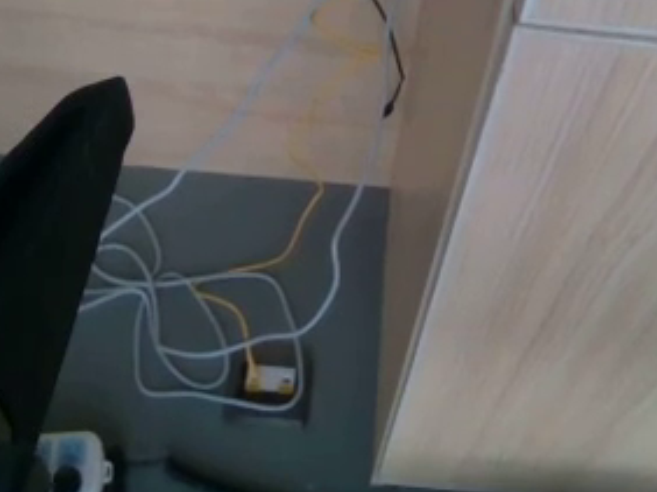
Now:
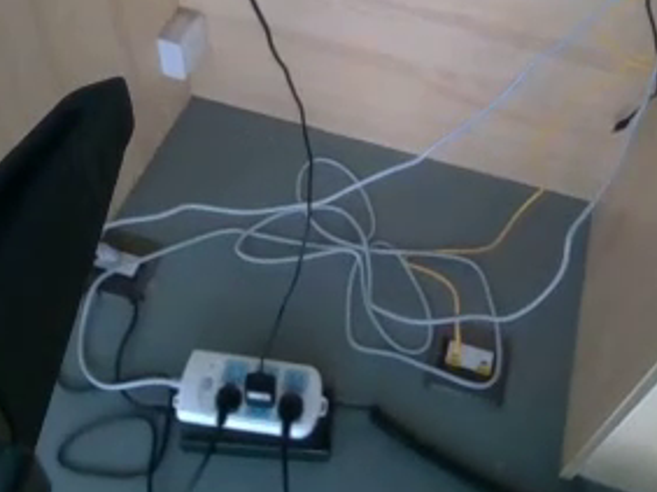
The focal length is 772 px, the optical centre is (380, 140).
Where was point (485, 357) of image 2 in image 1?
[287, 375]
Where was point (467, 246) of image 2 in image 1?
[260, 259]
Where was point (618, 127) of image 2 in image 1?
[386, 111]
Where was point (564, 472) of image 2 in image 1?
[373, 480]
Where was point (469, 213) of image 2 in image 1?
[262, 224]
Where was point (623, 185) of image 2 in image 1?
[399, 174]
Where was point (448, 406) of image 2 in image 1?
[250, 438]
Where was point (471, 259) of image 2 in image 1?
[266, 273]
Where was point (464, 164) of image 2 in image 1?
[255, 173]
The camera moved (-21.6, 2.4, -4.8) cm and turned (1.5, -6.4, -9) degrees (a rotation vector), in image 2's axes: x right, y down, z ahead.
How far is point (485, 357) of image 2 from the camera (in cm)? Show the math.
Same point in image 1: (287, 375)
Lens distortion: small
Without the rotation = (287, 375) rotated by (-1.5, 6.4, 9) degrees = (336, 384)
Disparity in x = 336 - 485 = -149 px
Pixels from centre = 336 - 380 = -44 px
Depth = (focal length × move right - pixels from centre × move ahead) / disparity = (772 × (-21.6) - (-44) × (-4.8)) / (-149) = (-16675.2 - 211.2) / (-149) = -16886.4 / (-149) = 113.3 cm
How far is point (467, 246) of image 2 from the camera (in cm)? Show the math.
Same point in image 1: (260, 259)
Lens distortion: small
Without the rotation = (260, 259) rotated by (-1.5, 6.4, 9) degrees = (328, 265)
Disparity in x = 328 - 467 = -139 px
Pixels from centre = 328 - 380 = -52 px
Depth = (focal length × move right - pixels from centre × move ahead) / disparity = (772 × (-21.6) - (-52) × (-4.8)) / (-139) = (-16675.2 - 249.6) / (-139) = -16924.8 / (-139) = 121.8 cm
